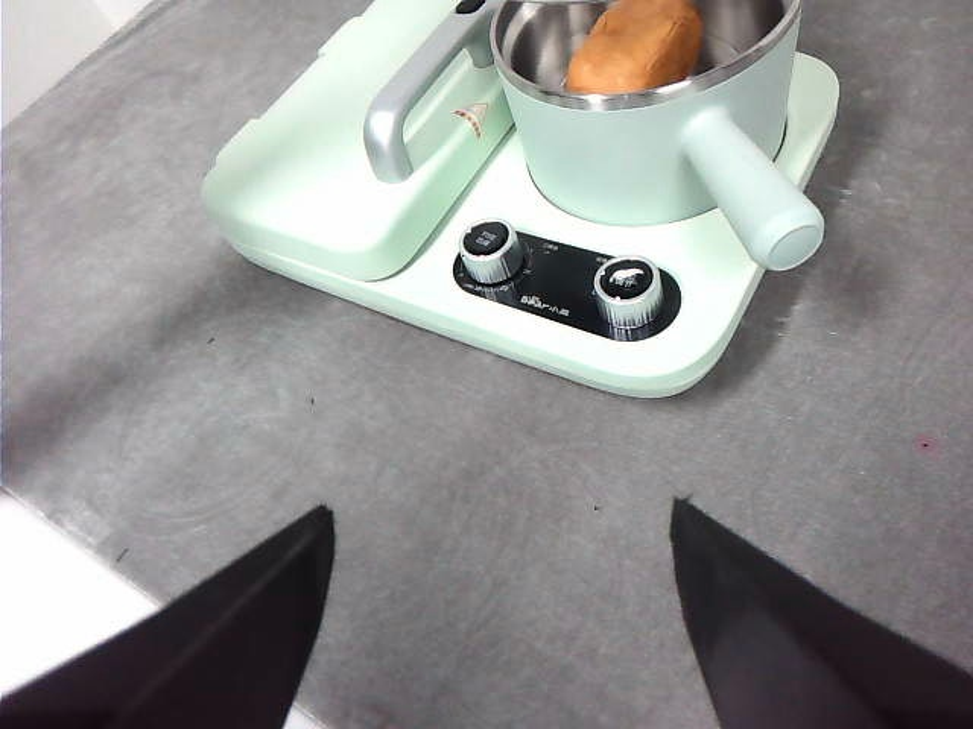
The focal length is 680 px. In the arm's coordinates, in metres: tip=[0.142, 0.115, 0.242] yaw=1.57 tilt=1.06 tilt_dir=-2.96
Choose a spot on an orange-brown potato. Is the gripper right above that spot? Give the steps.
Orange-brown potato: at (636, 43)
Going straight down, the gripper lands: below the picture
Error right in the picture ≈ 0.046 m
Error up in the picture ≈ 0.281 m
Picture right, in the arm's axes = (cos(yaw), sin(yaw)) = (cos(1.57), sin(1.57)) = (0.001, 1.000)
Picture up, in the arm's axes = (-sin(yaw), cos(yaw)) = (-1.000, 0.001)
Move = error right × picture right + error up × picture up = 0.046 × (0.001, 1.000) + 0.281 × (-1.000, 0.001) = (-0.281, 0.046) m
New position = tip + move = (0.142, 0.115) + (-0.281, 0.046) = (-0.139, 0.161) m
Length of the move = √((-0.281)² + 0.046²) = 0.285 m
Lined up (within 0.02 m)? 0.285 ≥ 0.02, so no
